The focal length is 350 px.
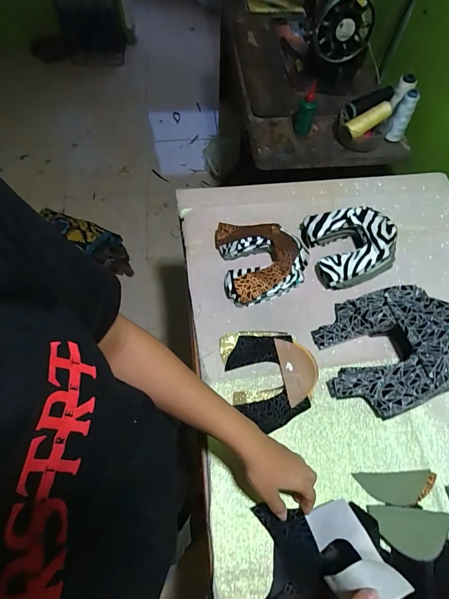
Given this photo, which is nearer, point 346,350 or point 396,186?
point 346,350

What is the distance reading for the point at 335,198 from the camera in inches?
30.34

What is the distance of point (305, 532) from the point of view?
45.5cm

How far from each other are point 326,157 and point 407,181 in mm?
197

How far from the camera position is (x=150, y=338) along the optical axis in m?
0.400

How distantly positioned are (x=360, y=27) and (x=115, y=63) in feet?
6.107

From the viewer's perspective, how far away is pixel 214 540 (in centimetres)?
46.3

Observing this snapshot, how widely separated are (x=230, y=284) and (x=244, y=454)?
307 millimetres

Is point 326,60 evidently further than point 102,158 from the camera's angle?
No

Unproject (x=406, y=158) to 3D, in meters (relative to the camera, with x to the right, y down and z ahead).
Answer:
(0.446, -0.346, 0.872)

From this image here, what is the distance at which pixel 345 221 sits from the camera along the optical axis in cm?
67.9

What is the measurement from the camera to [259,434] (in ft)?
1.404

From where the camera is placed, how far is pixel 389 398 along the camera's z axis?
1.732 ft

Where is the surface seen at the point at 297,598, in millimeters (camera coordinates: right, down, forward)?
(88, 362, 424)

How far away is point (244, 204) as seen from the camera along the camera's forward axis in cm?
76.3

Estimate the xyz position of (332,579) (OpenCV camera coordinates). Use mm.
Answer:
(119, 311, 388)

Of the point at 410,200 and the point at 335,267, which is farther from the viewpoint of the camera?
the point at 410,200

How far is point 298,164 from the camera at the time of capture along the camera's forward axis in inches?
33.53

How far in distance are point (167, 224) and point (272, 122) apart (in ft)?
2.914

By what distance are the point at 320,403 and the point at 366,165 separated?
2.014 ft

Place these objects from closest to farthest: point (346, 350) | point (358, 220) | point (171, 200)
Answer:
1. point (346, 350)
2. point (358, 220)
3. point (171, 200)

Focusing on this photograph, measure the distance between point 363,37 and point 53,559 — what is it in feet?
3.504

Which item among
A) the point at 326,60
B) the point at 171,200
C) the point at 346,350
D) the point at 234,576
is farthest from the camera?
the point at 171,200
